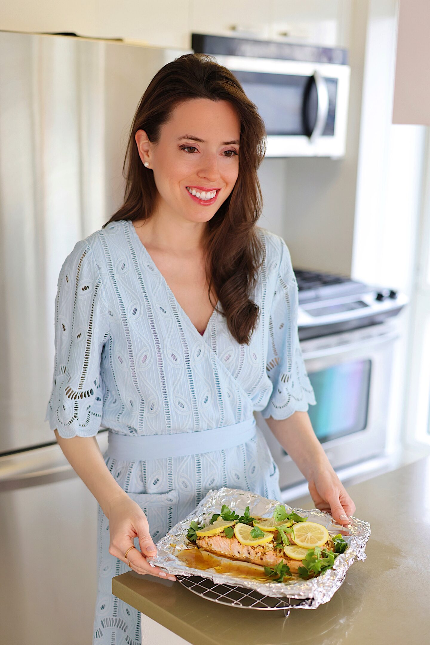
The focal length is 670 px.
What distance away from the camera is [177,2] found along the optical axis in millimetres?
2121

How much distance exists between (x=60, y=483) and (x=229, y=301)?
0.84 metres

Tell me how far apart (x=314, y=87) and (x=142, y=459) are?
1.75 meters

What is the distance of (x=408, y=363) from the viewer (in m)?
3.32

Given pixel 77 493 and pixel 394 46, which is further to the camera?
pixel 394 46

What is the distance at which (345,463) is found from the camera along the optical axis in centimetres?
274

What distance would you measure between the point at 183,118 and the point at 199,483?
0.67 meters

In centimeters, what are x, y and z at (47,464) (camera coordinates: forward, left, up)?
(178, 45, -38)

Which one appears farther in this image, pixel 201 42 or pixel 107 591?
pixel 201 42

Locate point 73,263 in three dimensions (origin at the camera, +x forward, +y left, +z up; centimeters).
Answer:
(121, 26, 11)

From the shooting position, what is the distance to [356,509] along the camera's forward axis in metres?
1.25

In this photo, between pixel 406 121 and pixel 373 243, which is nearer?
pixel 406 121

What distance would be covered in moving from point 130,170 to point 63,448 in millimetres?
552

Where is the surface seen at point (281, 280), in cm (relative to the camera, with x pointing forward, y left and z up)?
(139, -14, 9)

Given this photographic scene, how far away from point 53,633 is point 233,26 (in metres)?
1.99

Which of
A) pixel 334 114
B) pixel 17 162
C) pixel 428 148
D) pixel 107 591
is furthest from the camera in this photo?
pixel 428 148

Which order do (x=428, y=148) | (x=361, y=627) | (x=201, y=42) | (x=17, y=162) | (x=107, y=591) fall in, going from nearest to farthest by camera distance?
1. (x=361, y=627)
2. (x=107, y=591)
3. (x=17, y=162)
4. (x=201, y=42)
5. (x=428, y=148)

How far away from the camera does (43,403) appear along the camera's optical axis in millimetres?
1749

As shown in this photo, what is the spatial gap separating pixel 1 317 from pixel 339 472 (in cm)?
161

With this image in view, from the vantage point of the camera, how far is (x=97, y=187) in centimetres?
175

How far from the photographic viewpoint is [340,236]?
2.93m

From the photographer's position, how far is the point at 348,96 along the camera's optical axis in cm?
275

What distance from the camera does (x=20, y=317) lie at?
1.69 m
